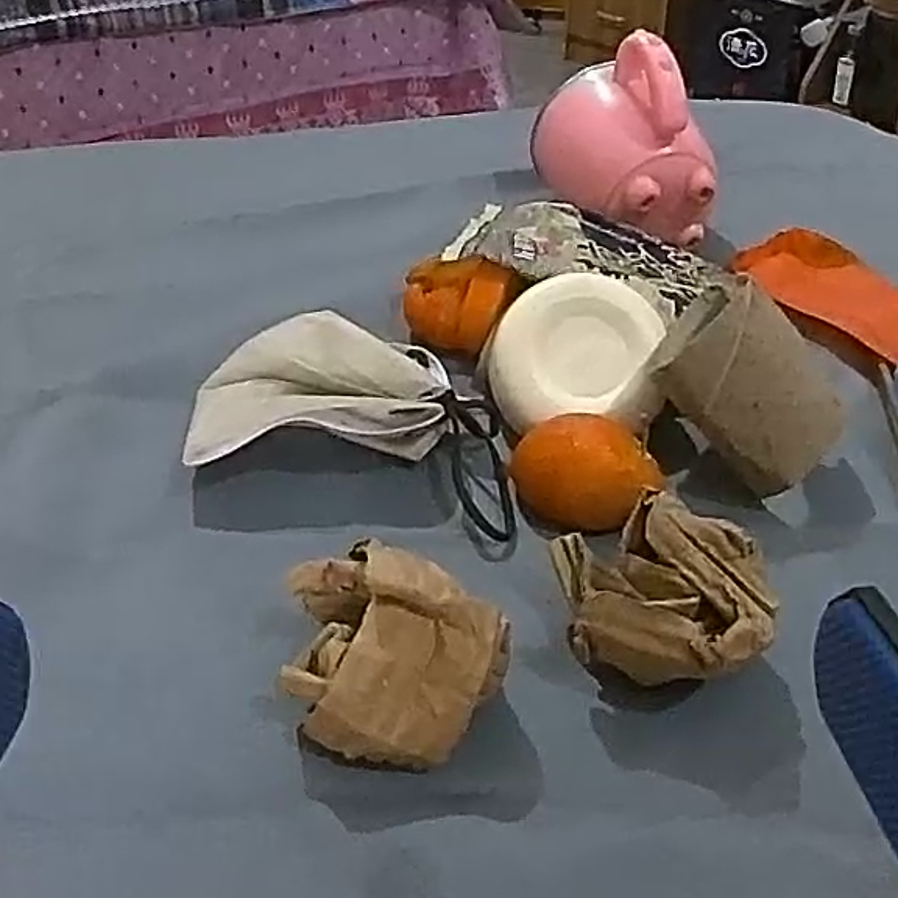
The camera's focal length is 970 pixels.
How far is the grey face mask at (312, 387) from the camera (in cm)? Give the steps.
Real size ≈ 8.5 cm
Opposite edges: (196, 391), (449, 384)
Apparent size = √((449 - 196)² + (391 - 384)²) = 253 px
Distance from the camera = focal length × real size / apparent size = 970 × 8.5 / 253 = 32.6 cm
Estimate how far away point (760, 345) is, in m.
0.277
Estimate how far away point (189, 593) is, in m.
0.252
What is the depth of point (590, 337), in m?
0.312
